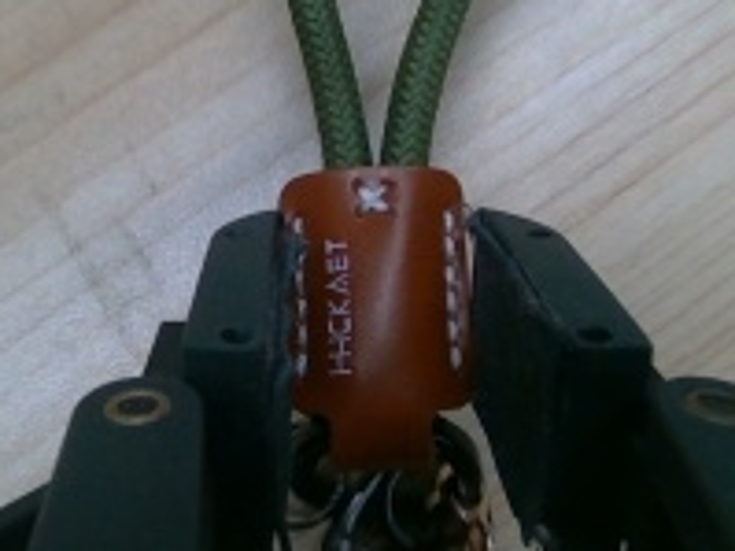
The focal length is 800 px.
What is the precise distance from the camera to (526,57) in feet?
0.445

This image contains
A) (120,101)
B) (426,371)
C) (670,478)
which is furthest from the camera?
(120,101)

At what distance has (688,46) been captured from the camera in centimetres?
13.7

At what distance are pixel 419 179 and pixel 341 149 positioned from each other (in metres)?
0.012

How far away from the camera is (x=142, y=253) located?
5.08 inches

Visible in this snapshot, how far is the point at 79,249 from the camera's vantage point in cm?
12.9

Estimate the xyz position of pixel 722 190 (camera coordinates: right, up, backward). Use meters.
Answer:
(0.057, 0.014, -0.135)

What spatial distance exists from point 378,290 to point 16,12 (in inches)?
3.47

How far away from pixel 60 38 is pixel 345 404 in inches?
3.37

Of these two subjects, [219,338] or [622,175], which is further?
[622,175]

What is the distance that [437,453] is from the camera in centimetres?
9.4

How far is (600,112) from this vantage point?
13.5 cm

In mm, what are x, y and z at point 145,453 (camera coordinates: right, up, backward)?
(-18, -14, -64)

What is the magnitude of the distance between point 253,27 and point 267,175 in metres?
0.026

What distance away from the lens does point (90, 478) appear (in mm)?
61

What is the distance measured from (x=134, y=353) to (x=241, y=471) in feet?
0.189

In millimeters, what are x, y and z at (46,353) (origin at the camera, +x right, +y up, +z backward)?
(-52, -13, -127)

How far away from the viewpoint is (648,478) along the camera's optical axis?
0.246ft

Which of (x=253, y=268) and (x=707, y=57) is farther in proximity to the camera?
(x=707, y=57)

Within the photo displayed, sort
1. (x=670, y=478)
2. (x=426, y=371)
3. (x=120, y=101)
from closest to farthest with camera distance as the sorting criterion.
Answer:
(x=670, y=478) < (x=426, y=371) < (x=120, y=101)

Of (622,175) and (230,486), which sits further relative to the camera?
(622,175)

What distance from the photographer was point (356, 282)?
0.091 meters

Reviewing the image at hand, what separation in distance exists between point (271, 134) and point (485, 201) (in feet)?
0.121
